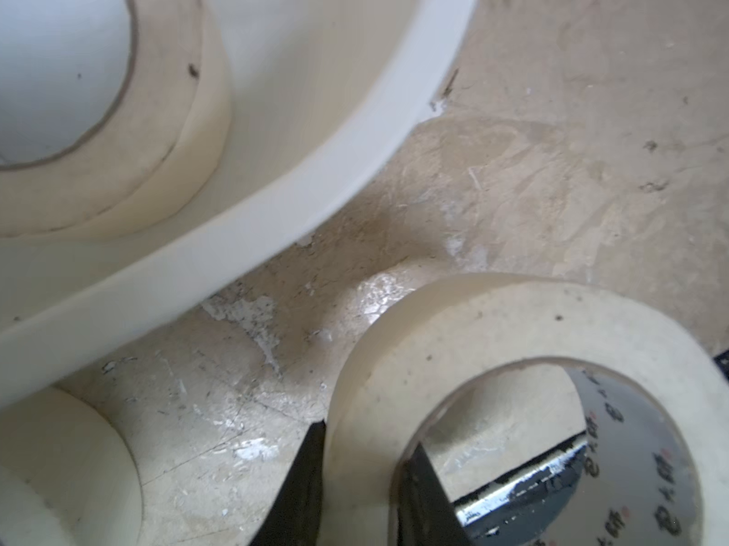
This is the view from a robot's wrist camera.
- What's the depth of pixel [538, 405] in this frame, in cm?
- 17.3 cm
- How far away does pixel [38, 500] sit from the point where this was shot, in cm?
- 9.8 cm
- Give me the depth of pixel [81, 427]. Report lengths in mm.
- 120 mm
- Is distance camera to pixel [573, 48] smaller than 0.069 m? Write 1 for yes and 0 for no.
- 0
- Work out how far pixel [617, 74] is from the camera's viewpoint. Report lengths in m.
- 0.164 m
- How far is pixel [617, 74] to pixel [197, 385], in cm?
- 25.9 cm
